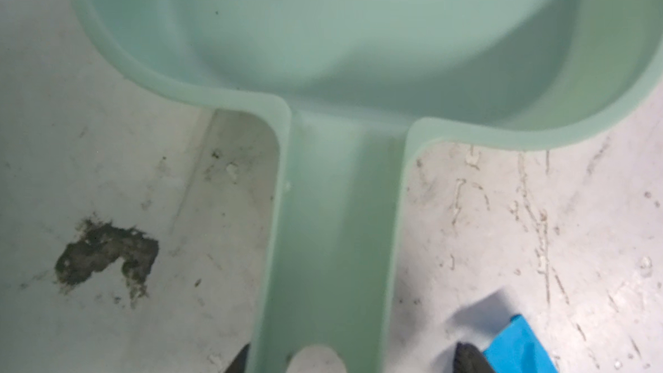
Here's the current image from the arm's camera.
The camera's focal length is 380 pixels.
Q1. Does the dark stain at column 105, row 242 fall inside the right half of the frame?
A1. no

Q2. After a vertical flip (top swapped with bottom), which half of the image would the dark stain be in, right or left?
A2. left

